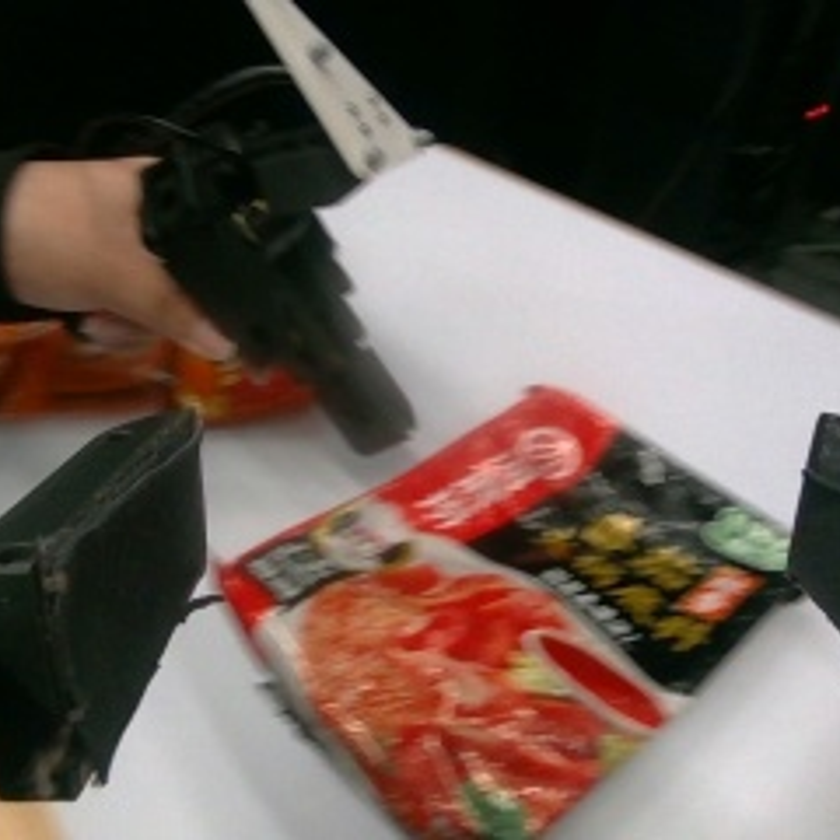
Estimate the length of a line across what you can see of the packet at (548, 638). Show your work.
Actual span ~ 13.7 cm
Edges: (411, 474), (638, 745)
Apparent span = sqrt((638 - 411)**2 + (745 - 474)**2) = 354 px
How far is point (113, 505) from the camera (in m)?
0.071
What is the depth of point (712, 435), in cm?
39.7
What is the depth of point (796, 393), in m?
0.429
